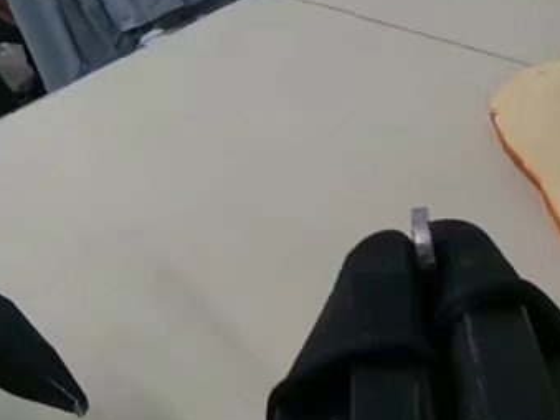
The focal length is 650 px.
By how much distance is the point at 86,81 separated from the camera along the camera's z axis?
62.3 cm

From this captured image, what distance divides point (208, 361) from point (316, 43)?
302mm

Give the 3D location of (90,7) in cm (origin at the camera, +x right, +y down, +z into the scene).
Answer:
(-35.7, -38.4, 126.3)

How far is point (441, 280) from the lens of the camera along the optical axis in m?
0.076

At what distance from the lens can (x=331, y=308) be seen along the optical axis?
0.074 meters

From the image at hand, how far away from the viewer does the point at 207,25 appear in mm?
636

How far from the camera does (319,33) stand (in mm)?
513

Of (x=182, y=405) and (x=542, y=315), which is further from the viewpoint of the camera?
(x=182, y=405)

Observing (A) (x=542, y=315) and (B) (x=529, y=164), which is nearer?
(A) (x=542, y=315)

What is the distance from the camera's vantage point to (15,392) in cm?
18.8

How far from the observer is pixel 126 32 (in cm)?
127.4

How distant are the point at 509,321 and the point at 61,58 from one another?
4.290ft

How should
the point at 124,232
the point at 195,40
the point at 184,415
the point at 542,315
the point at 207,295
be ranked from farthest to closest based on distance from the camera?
the point at 195,40
the point at 124,232
the point at 207,295
the point at 184,415
the point at 542,315

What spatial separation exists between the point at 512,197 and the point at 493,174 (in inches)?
0.83

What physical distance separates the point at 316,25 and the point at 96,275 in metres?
0.285

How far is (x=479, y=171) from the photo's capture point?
302 mm

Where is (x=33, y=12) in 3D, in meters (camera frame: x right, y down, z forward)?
(-0.444, -0.359, 1.221)

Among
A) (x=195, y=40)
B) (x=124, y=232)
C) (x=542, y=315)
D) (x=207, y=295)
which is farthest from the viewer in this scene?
(x=195, y=40)

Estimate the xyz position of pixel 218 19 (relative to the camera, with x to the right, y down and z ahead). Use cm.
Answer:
(-5.8, -18.6, 63.9)

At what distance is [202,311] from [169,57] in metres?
0.356

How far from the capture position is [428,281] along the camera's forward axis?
0.080 meters

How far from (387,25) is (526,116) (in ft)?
0.665
